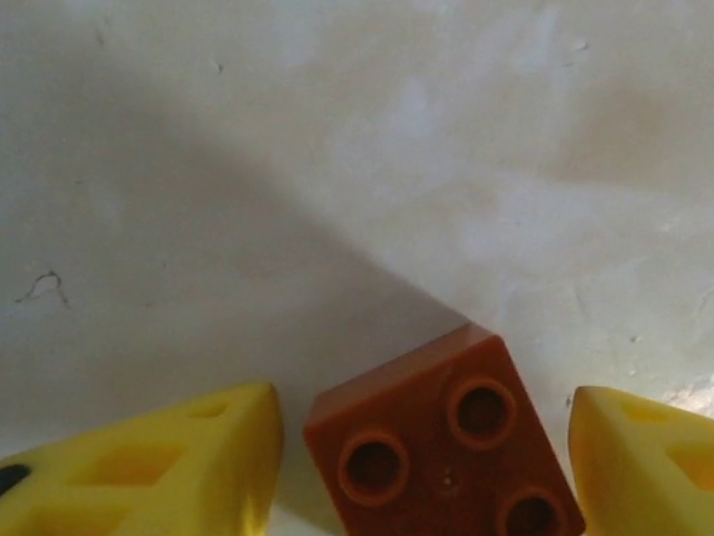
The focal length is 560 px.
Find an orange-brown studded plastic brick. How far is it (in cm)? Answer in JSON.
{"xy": [432, 452], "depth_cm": 7.6}
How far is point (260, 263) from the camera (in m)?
0.098
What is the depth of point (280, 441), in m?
0.090
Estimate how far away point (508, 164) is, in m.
0.104
